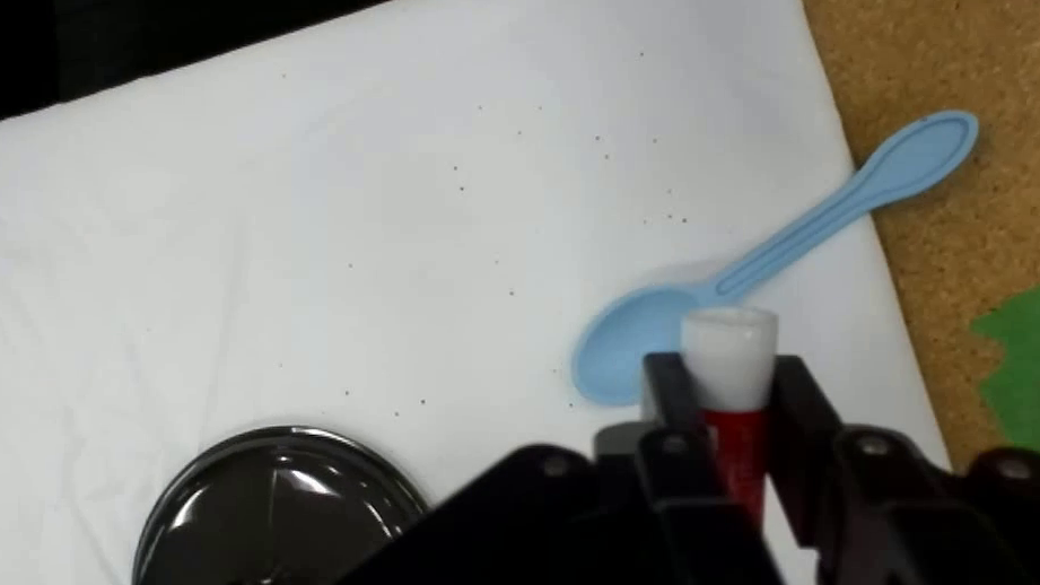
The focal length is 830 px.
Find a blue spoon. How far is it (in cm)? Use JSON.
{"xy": [632, 330], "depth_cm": 27.7}
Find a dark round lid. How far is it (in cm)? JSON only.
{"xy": [281, 507], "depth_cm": 29.2}
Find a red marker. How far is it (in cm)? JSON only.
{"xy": [728, 335], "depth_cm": 15.6}
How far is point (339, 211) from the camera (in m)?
0.300
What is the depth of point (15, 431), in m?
0.320
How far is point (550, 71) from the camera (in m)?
0.286
